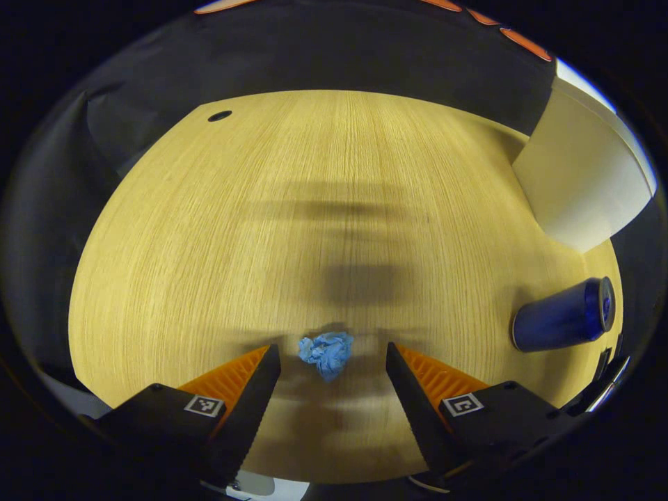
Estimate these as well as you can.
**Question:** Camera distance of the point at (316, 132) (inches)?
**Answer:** It's about 11.6 in away.

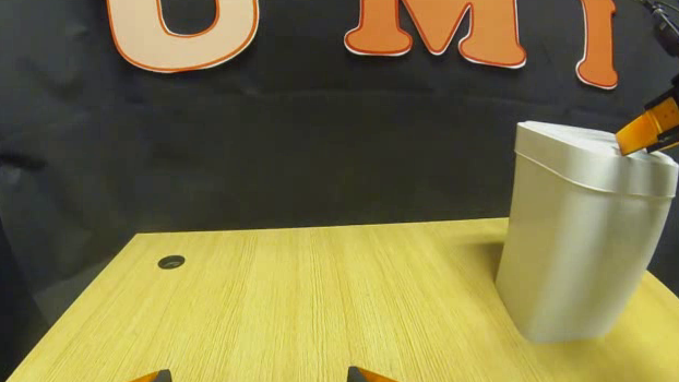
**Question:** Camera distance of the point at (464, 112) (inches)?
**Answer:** It's about 24.0 in away.

